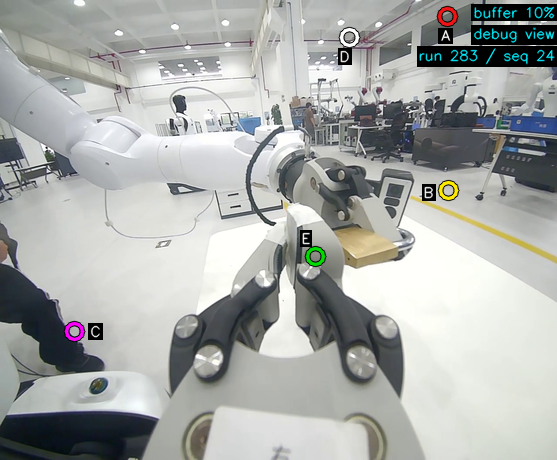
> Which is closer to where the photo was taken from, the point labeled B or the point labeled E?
point labeled E
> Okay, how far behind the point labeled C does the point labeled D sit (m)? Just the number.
4.69
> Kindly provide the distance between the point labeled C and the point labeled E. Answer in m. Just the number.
1.85
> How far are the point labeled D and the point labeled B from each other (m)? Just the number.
5.99
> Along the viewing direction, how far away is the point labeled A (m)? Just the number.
4.29
